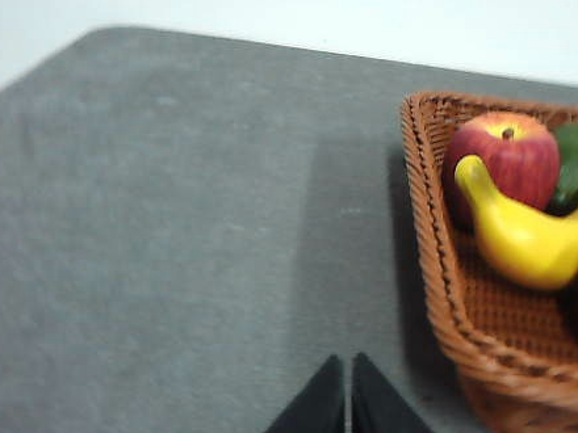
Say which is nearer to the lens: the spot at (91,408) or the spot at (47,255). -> spot at (91,408)
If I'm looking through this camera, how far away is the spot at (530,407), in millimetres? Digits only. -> 223
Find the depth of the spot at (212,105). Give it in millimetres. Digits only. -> 531
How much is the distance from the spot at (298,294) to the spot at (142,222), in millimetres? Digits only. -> 111
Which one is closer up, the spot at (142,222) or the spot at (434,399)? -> spot at (434,399)
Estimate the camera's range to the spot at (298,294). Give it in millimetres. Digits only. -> 323
